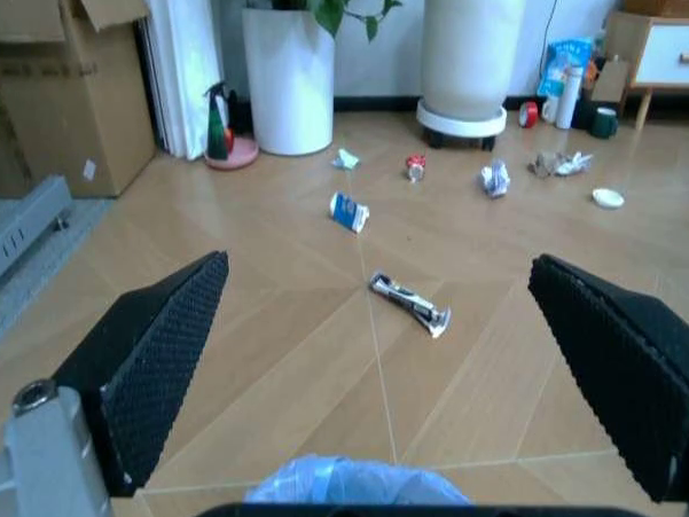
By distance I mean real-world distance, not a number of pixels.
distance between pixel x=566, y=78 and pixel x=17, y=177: 2.19 m
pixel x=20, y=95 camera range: 1.04 m
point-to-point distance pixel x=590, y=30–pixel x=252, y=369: 2.12 m
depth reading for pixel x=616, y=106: 1.72 m
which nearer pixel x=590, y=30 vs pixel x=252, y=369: Pixel x=252, y=369
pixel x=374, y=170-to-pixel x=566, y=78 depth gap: 0.33 m
